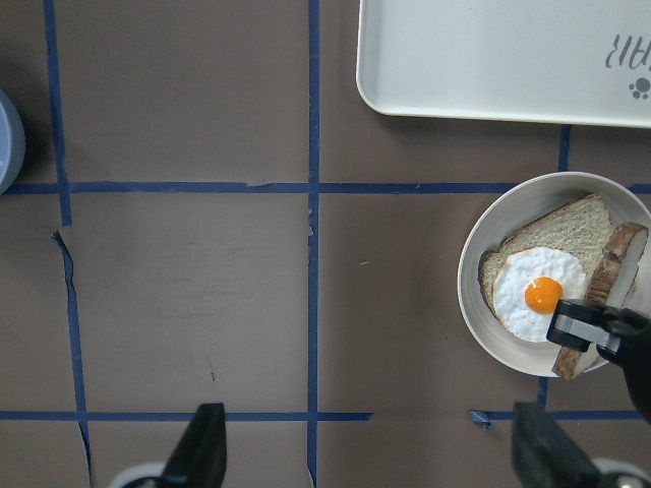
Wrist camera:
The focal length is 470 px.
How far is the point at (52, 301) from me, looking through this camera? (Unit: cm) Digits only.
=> 47.2
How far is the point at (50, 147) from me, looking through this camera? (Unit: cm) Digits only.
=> 44.8
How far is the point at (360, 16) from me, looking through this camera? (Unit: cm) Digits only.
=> 42.7
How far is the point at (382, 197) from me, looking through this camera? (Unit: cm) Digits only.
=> 45.9
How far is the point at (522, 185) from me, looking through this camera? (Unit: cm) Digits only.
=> 43.0
